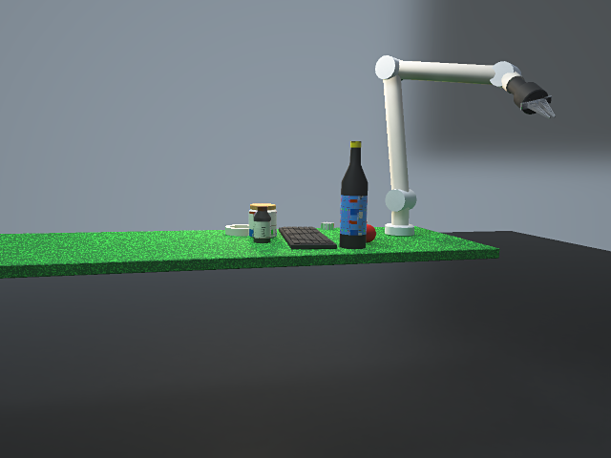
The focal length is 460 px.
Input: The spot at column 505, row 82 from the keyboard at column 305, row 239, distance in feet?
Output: The vector from the spot at column 505, row 82 to the keyboard at column 305, row 239 has a length of 2.6 feet.
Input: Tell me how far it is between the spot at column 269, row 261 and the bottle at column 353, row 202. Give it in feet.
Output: The Euclidean distance from the spot at column 269, row 261 to the bottle at column 353, row 202 measures 1.0 feet.
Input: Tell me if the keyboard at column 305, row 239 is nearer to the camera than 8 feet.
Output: yes
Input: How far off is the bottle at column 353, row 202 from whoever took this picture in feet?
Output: In this image, the depth of the bottle at column 353, row 202 is roughly 4.2 feet.
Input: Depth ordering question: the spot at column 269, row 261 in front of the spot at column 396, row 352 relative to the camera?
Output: yes
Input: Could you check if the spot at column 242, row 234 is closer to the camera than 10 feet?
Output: yes
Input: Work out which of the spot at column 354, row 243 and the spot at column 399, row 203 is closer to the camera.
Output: Of the spot at column 354, row 243 and the spot at column 399, row 203, the one in front from the camera's view is the spot at column 354, row 243.
